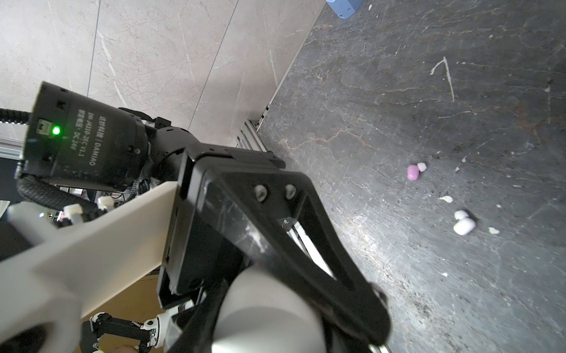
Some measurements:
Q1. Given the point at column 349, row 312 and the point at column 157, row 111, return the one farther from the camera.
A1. The point at column 157, row 111

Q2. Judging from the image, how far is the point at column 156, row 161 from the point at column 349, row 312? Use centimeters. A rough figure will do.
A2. 15cm

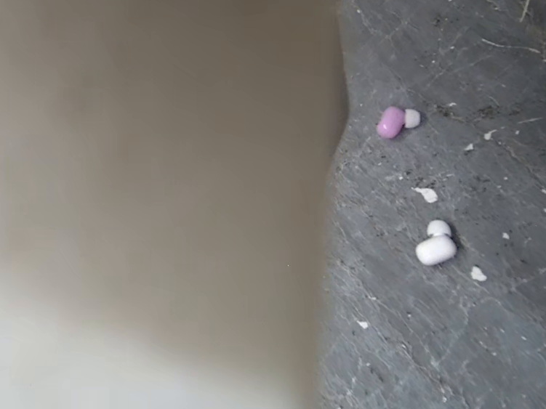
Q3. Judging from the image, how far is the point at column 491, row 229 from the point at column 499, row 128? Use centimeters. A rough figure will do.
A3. 6cm

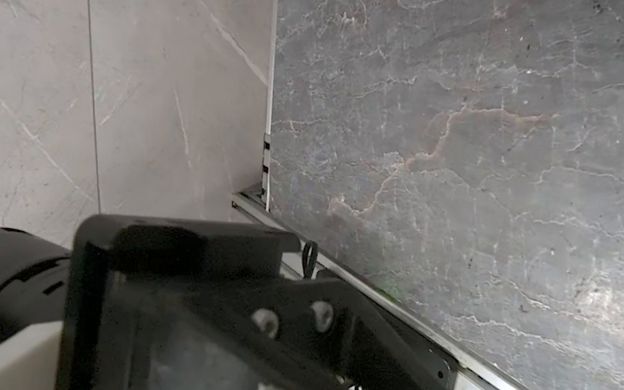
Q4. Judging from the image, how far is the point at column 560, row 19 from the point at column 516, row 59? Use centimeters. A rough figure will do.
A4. 4cm

